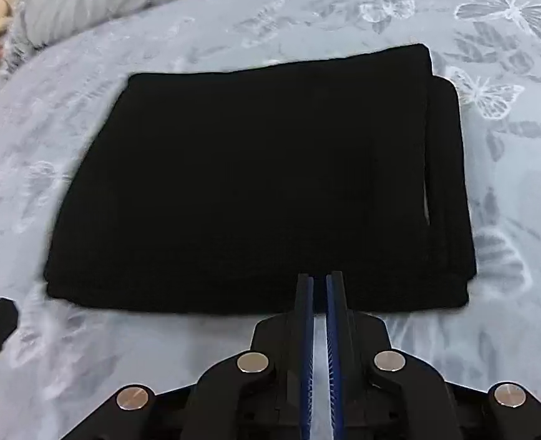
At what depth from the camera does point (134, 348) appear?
243 millimetres

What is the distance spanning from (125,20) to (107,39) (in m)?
0.081

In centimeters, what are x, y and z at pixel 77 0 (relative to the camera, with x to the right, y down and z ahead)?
(-50.2, -52.4, 76.2)

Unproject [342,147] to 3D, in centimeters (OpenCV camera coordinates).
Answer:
(4.0, -4.1, 21.3)

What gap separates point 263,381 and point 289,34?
1.418ft

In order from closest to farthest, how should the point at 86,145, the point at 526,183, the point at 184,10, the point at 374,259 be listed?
the point at 374,259 < the point at 526,183 < the point at 86,145 < the point at 184,10

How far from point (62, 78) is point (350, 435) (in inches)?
30.71

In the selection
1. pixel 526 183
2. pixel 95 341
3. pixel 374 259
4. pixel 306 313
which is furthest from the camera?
pixel 95 341

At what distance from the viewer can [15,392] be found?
25.2 cm

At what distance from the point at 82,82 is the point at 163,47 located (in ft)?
0.546

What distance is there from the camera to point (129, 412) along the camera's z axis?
6.8cm

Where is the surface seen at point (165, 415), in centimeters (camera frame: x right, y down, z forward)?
(-2.3, 4.2, 7.4)

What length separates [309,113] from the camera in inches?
9.35

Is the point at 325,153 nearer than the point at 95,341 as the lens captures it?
Yes

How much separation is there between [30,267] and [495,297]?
1.290 feet

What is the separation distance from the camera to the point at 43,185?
416 millimetres

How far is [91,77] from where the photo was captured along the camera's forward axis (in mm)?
576

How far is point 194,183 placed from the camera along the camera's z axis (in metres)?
0.237

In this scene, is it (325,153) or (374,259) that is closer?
(374,259)

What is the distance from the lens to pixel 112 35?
0.696m

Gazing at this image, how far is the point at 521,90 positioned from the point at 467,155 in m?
0.097

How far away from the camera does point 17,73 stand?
2.769 ft

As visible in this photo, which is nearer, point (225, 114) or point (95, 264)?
point (95, 264)
